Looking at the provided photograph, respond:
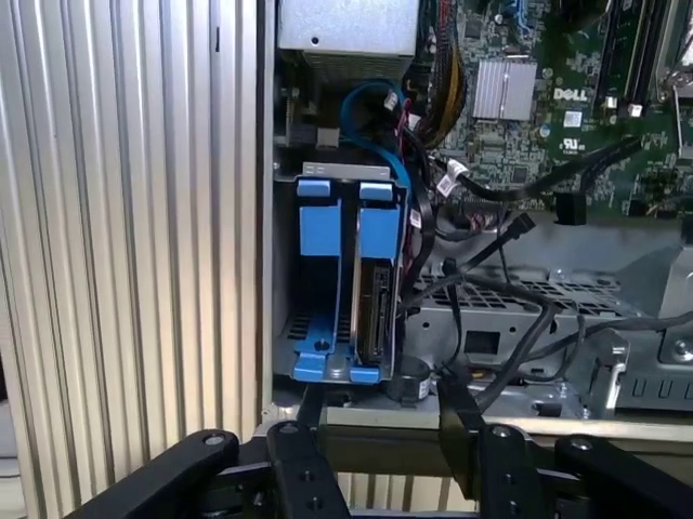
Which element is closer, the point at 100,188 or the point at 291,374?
the point at 291,374

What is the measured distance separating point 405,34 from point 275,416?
0.203 metres

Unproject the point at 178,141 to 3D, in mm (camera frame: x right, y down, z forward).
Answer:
(-143, -104, 361)

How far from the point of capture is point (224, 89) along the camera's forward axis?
35.3 cm

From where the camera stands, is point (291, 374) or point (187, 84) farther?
point (187, 84)

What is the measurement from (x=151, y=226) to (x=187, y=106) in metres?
0.110

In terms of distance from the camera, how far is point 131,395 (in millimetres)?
416

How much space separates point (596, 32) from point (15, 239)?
1.685 feet

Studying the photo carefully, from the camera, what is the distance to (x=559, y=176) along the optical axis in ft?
1.125

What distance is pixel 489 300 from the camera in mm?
321

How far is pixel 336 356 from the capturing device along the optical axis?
0.268 m

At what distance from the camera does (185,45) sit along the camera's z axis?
13.56 inches

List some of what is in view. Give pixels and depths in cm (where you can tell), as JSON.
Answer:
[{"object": "perforated grey metal cage", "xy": [510, 318], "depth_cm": 29.5}, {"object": "blue wire", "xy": [379, 103]}, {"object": "disk", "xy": [370, 308], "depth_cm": 24.0}]

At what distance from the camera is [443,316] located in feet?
0.969

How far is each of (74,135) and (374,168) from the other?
294 mm

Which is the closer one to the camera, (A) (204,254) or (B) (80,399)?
(A) (204,254)

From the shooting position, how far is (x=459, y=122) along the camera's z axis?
13.29 inches

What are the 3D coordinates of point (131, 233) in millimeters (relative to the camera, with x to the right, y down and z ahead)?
(-194, -28, 384)
